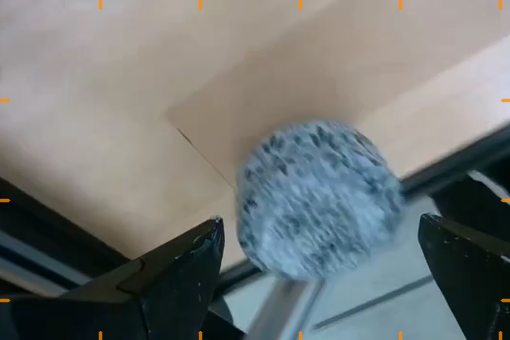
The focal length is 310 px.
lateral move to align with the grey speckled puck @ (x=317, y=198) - left 2 mm
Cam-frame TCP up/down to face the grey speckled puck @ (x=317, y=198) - up
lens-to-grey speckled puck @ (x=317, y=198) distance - 97 mm
